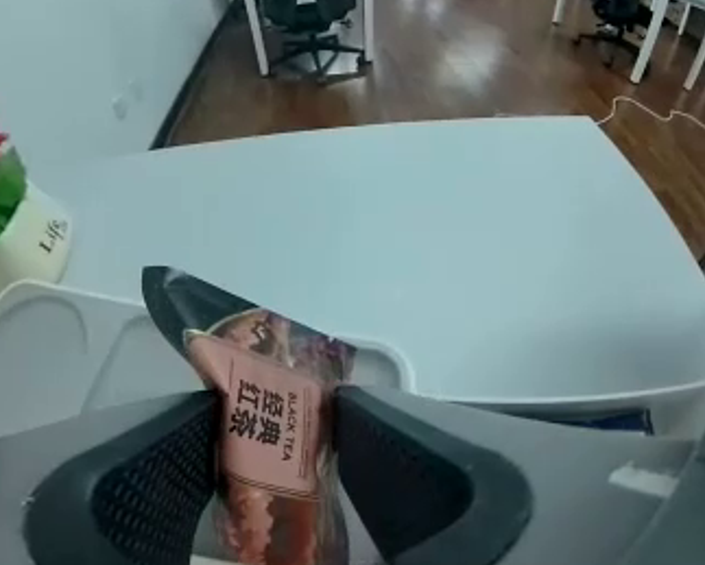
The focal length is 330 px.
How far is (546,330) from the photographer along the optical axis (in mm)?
246

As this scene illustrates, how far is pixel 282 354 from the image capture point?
0.111 meters

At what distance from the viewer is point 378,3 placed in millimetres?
2526

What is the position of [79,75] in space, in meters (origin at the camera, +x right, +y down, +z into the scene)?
(-0.965, -0.736, 0.766)

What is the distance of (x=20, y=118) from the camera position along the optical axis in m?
0.556

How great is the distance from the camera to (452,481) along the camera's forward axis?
2.64 inches

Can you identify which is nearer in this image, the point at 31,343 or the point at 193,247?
the point at 31,343

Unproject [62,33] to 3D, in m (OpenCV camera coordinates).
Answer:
(-0.961, -0.836, 0.628)

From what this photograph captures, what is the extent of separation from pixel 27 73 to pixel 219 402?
1.187 metres

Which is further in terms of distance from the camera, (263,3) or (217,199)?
(263,3)

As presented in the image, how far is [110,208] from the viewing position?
0.963 ft

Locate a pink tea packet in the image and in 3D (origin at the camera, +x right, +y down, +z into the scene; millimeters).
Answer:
(278, 470), at (-21, 60, 99)

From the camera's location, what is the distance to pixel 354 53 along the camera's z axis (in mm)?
1891

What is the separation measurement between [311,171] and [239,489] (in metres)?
0.290

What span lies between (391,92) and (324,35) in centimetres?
66.7

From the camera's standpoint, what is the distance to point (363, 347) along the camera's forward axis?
152mm

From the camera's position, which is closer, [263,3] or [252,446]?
[252,446]

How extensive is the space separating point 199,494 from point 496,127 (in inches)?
16.78
